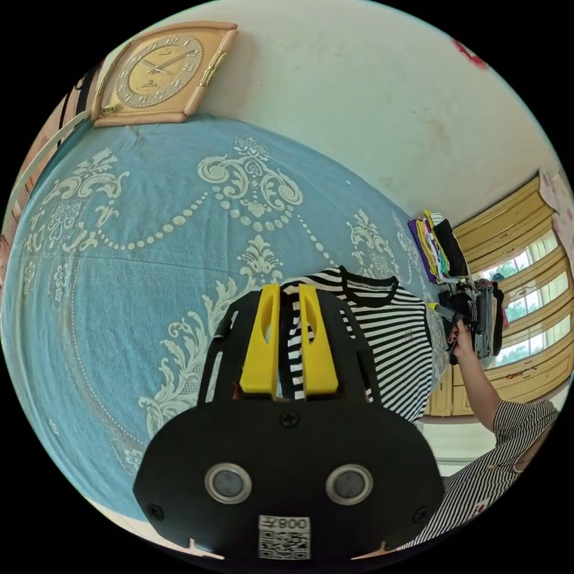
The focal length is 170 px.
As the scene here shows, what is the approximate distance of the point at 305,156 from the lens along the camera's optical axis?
386 millimetres

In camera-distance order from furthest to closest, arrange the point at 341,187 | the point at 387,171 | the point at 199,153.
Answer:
the point at 387,171 → the point at 341,187 → the point at 199,153

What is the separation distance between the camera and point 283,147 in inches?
13.88

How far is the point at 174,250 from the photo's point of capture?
0.557 ft

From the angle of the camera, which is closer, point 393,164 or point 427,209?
point 393,164

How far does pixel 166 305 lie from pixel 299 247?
20.7 cm

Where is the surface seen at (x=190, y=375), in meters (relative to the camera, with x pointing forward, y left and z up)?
(0.141, 0.102, -0.087)

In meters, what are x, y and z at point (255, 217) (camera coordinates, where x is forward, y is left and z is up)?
(0.243, 0.053, 0.114)

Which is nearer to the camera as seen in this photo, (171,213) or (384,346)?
(171,213)

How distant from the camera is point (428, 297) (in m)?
0.543

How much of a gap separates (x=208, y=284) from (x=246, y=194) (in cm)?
16.8

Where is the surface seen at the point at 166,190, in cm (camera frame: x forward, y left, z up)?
(18.0, 18.1, 14.8)

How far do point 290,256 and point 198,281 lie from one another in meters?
0.139

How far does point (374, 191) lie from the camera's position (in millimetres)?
580

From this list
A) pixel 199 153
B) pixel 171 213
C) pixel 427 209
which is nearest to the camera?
pixel 171 213

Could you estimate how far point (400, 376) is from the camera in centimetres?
28.8

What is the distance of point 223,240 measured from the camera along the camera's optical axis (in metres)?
0.206

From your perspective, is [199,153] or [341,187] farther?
[341,187]

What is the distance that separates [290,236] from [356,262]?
159 mm

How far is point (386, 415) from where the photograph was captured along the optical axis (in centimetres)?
4.5

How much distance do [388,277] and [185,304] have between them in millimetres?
444

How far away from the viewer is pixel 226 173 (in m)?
0.239

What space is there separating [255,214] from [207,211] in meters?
0.073
